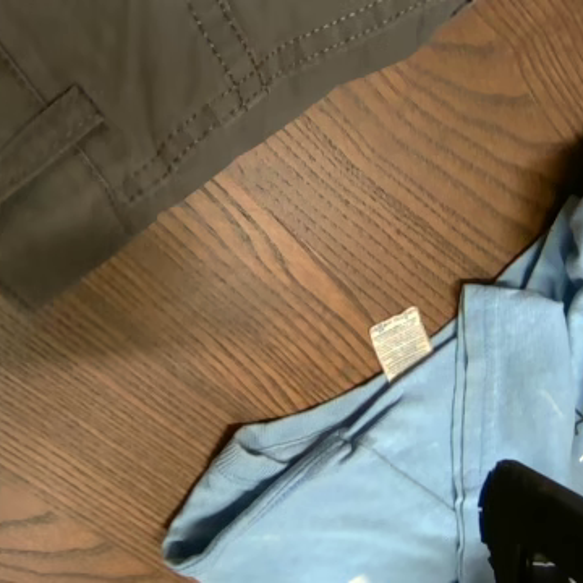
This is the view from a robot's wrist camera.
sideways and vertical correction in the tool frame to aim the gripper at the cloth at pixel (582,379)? right by 7.4 in, down by 3.7 in
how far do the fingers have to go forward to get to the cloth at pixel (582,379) roughly 6.5 in
